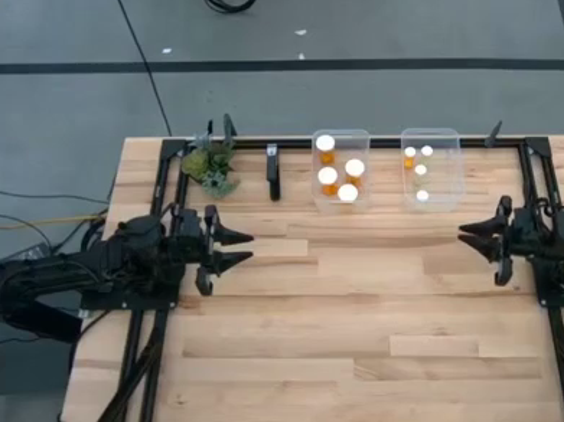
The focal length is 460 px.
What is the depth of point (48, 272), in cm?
84.1
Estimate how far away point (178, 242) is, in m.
0.868
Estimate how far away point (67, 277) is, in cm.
86.3
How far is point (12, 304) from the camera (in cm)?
86.8
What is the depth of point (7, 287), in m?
0.837
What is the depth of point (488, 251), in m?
0.891
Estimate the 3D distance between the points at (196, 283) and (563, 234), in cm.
64.7
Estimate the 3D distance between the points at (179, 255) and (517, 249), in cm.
63.7
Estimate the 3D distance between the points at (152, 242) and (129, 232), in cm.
4.1
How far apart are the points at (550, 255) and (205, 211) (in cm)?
67.0
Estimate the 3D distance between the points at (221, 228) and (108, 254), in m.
0.208
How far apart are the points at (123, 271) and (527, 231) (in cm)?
73.8
